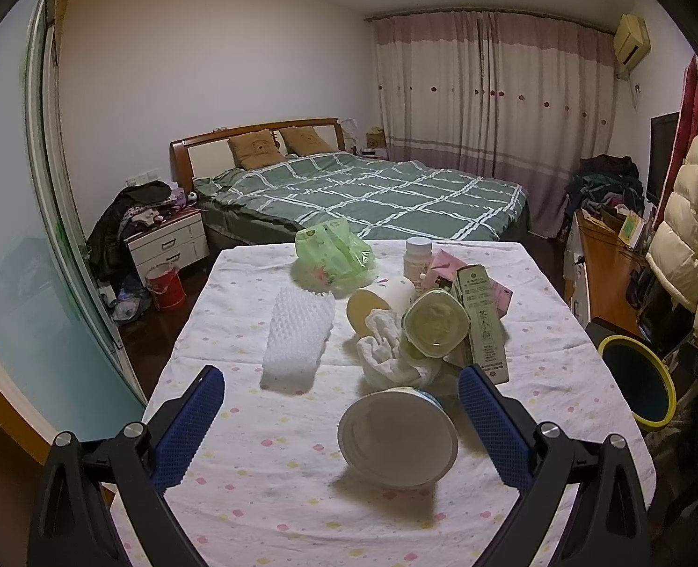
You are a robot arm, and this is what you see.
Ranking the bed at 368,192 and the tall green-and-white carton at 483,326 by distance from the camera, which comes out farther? The bed is the farther one.
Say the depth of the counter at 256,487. 19.5 centimetres from the camera.
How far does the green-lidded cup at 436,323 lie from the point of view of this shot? It's 22.6 centimetres away.
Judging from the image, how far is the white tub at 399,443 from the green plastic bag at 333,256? Just about 30.7 centimetres.
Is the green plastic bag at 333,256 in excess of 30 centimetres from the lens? yes
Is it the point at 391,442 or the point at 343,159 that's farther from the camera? The point at 343,159, I'd say.
